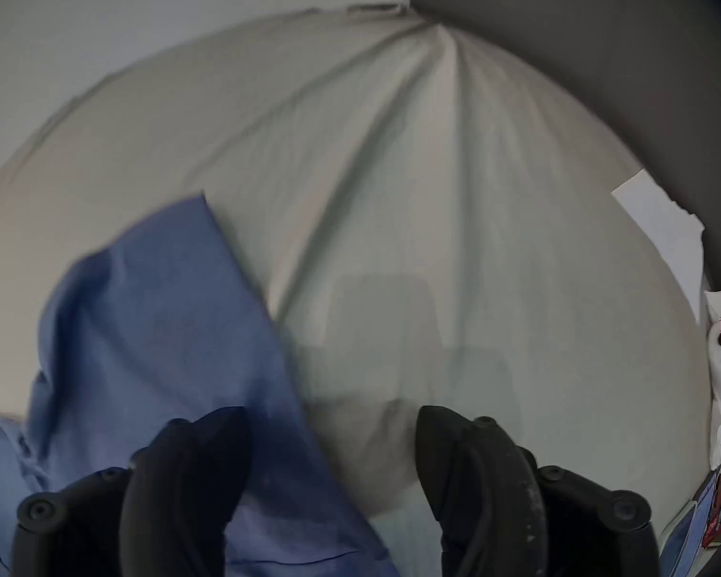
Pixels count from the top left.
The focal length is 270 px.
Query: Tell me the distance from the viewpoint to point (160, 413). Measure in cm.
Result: The depth is 14.5 centimeters.
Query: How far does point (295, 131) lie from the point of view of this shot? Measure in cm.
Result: Point (295, 131) sits about 18.6 centimeters away.
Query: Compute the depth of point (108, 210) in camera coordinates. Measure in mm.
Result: The camera is 157 millimeters from point (108, 210).
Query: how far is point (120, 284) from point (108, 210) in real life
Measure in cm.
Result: Looks like 9.1 centimeters.
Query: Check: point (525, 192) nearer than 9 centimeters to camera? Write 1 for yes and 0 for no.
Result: 0
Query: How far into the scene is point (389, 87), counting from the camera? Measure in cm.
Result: The camera is 22.0 centimeters from point (389, 87).
